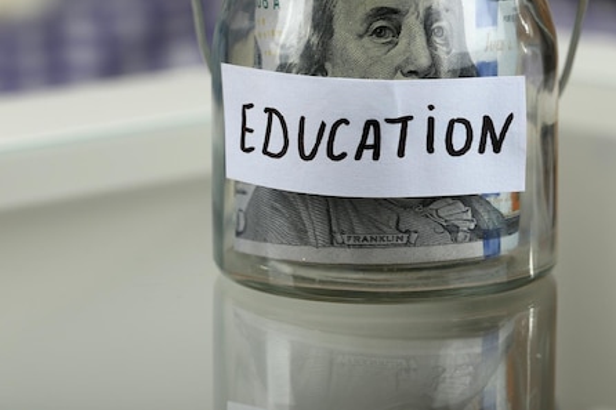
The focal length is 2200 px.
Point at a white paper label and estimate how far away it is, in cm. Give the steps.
Location: (374, 133)
Endpoints: (225, 127), (524, 141)
Apparent span = sqrt((524 - 225)^2 + (141 - 127)^2) = 299 px
Physical span: about 6.2 cm
Depth = focal length * physical span / apparent span = 2200 * 6.2 / 299 = 45.6 cm
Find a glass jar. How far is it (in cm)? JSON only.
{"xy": [386, 76], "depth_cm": 45.3}
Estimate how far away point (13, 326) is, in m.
0.47
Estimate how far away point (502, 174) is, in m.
0.46
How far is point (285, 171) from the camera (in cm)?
45.9
